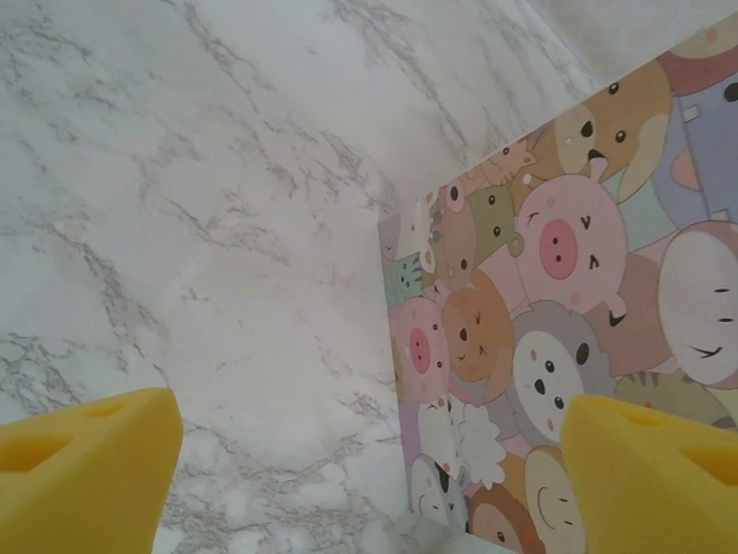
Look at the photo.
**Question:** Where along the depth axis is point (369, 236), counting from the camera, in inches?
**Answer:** 13.3 in

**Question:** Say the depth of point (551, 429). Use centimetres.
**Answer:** 20.7 cm

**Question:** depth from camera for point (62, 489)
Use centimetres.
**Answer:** 6.1 cm

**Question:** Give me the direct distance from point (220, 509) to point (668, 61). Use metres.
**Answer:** 0.298 m

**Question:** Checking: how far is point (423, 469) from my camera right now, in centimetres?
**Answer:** 29.5 cm

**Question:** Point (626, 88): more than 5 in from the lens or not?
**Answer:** yep

